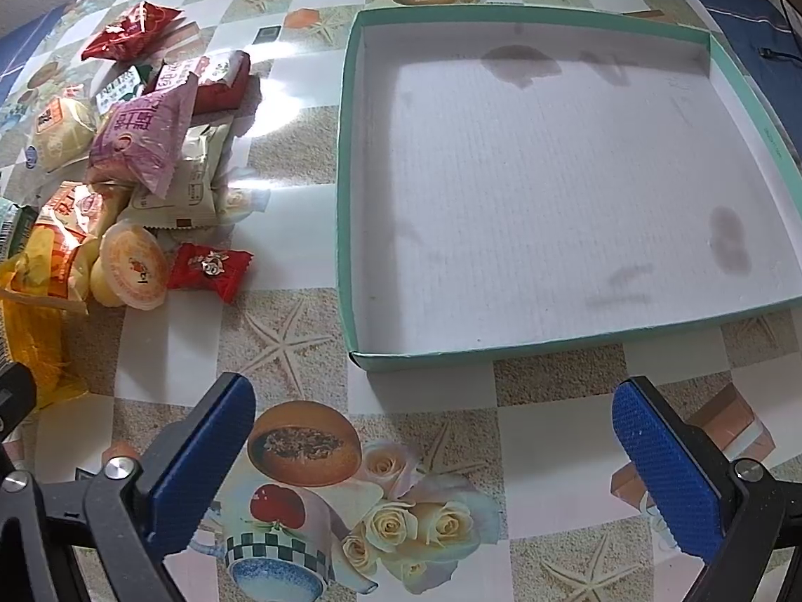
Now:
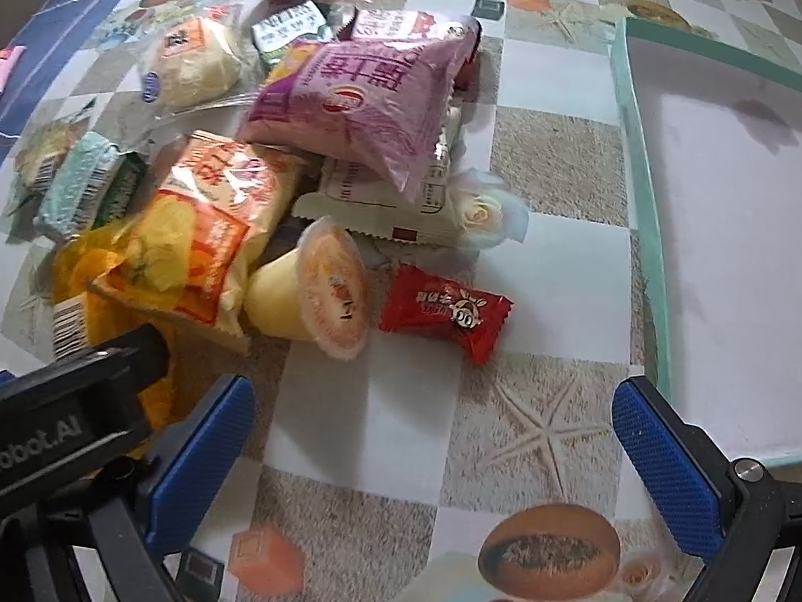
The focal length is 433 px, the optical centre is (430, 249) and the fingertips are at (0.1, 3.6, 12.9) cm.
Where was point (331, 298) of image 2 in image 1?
[129, 270]
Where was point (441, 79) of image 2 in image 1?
[178, 113]
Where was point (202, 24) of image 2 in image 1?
[60, 102]
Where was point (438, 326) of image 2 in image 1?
[200, 279]
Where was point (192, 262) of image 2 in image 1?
[52, 263]
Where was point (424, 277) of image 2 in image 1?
[194, 248]
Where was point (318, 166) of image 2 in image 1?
[132, 190]
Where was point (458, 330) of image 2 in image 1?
[210, 279]
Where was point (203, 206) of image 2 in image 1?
[59, 228]
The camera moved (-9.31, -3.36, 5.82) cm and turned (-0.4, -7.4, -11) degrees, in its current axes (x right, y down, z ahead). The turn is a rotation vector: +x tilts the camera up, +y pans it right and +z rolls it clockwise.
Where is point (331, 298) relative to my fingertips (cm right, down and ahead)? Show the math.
Match in image 1: (129, 270)
Lens distortion: too large to triangulate
Depth ~ 13.8 cm
Right of the camera = (x - centre x) * depth / focal length = (331 - 430) * 13.8 / 433 = -3.2 cm
Down from the camera = (y - centre y) * depth / focal length = (298 - 249) * 13.8 / 433 = 1.6 cm
From the fingertips = (right, down, depth) - fingertips = (-3.2, 1.6, 13.8) - (0.1, 3.6, 12.9) = (-3.3, -2.0, 0.9) cm
Between the fingers? maybe
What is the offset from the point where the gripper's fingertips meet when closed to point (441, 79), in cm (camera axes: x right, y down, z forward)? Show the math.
Match in image 1: (178, 113)
Lens distortion: too large to triangulate
Depth ~ 14.2 cm
Right of the camera ~ 0.4 cm
Down from the camera ~ -5.9 cm
From the fingertips = (right, down, depth) - fingertips = (0.4, -5.9, 14.2) - (0.1, 3.6, 12.9) = (0.3, -9.5, 1.3) cm
Between the fingers? no
